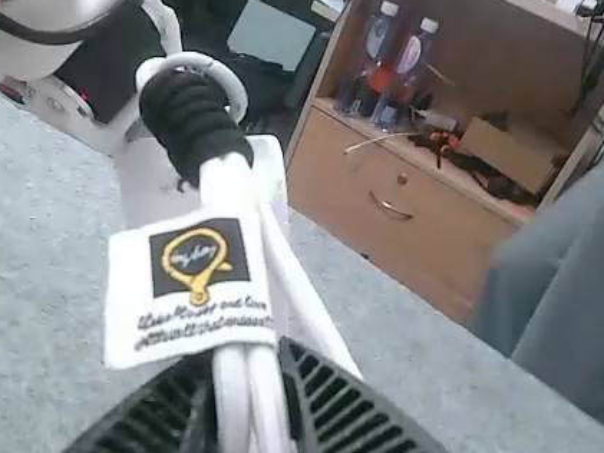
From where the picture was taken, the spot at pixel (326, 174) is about 1.45 meters away.
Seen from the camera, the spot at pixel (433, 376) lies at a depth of 0.47 meters.
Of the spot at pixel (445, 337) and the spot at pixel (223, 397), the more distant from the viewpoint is the spot at pixel (445, 337).
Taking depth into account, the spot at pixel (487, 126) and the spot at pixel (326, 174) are 0.35 meters apart.
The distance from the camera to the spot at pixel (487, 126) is 1.36 meters.
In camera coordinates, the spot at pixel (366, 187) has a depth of 1.41 meters.
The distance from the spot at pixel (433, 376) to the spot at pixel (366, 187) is 0.96 meters.
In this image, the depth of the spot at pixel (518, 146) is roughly 1.30 meters.
